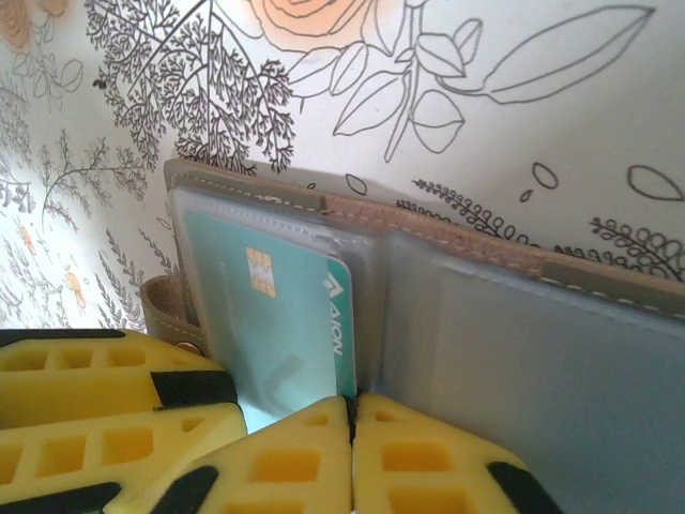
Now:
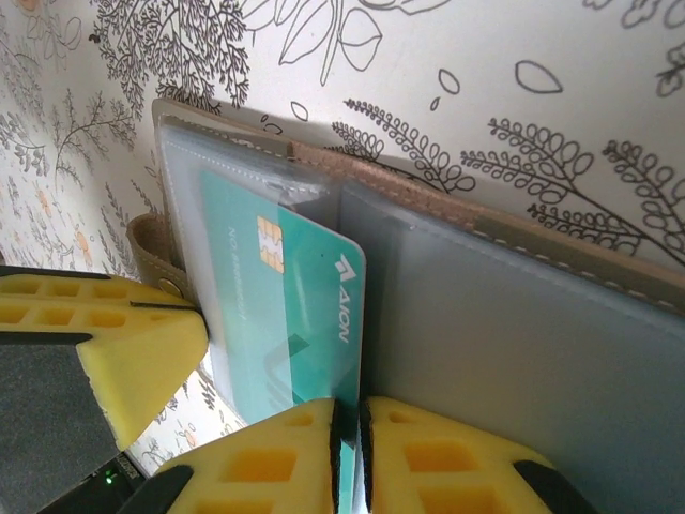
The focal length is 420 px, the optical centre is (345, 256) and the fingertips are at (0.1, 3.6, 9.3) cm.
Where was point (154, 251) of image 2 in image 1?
[170, 310]
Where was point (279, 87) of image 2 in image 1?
[332, 157]
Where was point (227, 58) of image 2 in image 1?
[267, 121]
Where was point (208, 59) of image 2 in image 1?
[242, 119]
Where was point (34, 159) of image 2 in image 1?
[16, 194]
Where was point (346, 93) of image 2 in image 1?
[416, 173]
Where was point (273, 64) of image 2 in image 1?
[325, 134]
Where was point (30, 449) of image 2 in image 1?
out of view
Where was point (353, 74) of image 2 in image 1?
[426, 155]
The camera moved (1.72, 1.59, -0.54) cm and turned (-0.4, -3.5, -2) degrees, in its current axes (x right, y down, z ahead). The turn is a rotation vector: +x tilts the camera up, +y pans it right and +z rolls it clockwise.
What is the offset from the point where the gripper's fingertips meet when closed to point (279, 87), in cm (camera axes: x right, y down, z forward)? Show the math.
Same point in image 1: (332, 157)
Lens distortion: small
Without the rotation = (332, 157) rotated by (0.4, 3.5, 2) degrees = (361, 154)
Parallax in x = 361 - 279 = 82 px
Pixels from centre = 361 - 345 = 16 px
Depth = (focal length * move right - pixels from centre * move ahead) / parallax = (420 * 1.72 - 16 * (-0.54)) / 82 = (722.4 - (-8.64)) / 82 = 731.04 / 82 = 8.9 cm
Right of the camera = (x - centre x) * depth / focal length = (279 - 345) * 8.9 / 420 = -1.4 cm
Down from the camera = (y - centre y) * depth / focal length = (87 - 256) * 8.9 / 420 = -3.6 cm
Offset = (right, down, depth) - fingertips = (-1.4, -3.6, 8.9) - (0.1, 3.6, 9.3) = (-1.5, -7.2, -0.4) cm
Between the fingers? no
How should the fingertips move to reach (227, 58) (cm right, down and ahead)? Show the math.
Same point in image 1: (267, 121)
Lens distortion: small
Without the rotation = (267, 121) rotated by (0.4, 3.5, 2) degrees = (298, 117)
Parallax in x = 298 - 227 = 71 px
Pixels from centre = 298 - 345 = -47 px
Depth = (focal length * move right - pixels from centre * move ahead) / parallax = (420 * 1.72 - (-47) * (-0.54)) / 71 = (722.4 - 25.38) / 71 = 697.02 / 71 = 9.8 cm
Right of the camera = (x - centre x) * depth / focal length = (227 - 345) * 9.8 / 420 = -2.8 cm
Down from the camera = (y - centre y) * depth / focal length = (58 - 256) * 9.8 / 420 = -4.6 cm
Offset = (right, down, depth) - fingertips = (-2.8, -4.6, 9.8) - (0.1, 3.6, 9.3) = (-2.9, -8.2, 0.5) cm
Between the fingers? no
